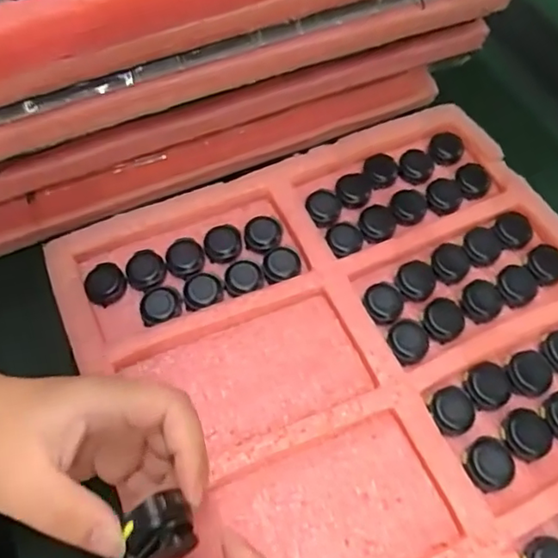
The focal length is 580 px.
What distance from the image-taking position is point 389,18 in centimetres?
40.0

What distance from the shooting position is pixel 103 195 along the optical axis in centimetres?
44.9

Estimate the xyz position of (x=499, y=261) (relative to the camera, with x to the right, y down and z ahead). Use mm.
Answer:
(169, -16, 451)

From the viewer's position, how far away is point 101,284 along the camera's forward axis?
1.404 ft

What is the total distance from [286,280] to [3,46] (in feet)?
0.797

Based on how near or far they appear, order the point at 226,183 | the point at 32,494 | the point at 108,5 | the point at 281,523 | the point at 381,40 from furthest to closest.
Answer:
the point at 226,183 > the point at 381,40 > the point at 281,523 > the point at 108,5 > the point at 32,494

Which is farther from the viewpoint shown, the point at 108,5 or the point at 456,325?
the point at 456,325

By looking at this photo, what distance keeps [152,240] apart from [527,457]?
0.997 ft

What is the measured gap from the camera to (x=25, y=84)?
12.71 inches

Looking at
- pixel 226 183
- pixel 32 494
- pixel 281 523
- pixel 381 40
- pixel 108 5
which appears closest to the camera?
pixel 32 494

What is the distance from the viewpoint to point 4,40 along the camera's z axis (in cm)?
29.0

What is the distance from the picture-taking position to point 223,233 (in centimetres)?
44.7

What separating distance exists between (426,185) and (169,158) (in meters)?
0.214

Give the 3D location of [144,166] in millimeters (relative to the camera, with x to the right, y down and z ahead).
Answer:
(-106, -89, 440)

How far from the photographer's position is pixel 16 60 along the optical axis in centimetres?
30.5

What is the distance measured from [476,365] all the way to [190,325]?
7.90 inches

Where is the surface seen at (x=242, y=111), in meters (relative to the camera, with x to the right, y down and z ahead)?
(-0.028, -0.127, 0.422)

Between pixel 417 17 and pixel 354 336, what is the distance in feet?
0.777

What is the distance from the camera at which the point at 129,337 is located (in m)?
0.410

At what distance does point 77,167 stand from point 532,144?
74.5 cm

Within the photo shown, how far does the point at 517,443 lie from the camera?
390 millimetres

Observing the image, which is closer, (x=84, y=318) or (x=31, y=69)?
(x=31, y=69)

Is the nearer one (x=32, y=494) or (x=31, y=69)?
(x=32, y=494)
